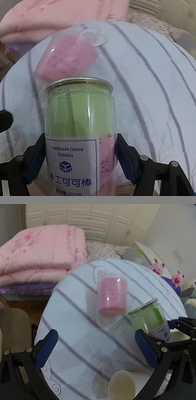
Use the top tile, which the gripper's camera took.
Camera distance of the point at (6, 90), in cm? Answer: 15.8 cm
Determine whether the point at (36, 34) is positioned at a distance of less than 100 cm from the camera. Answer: yes
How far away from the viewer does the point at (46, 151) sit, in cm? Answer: 8.1 cm
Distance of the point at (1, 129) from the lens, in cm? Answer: 6.6 cm
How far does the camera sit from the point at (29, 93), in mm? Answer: 157 mm
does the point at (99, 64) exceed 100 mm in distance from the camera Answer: yes
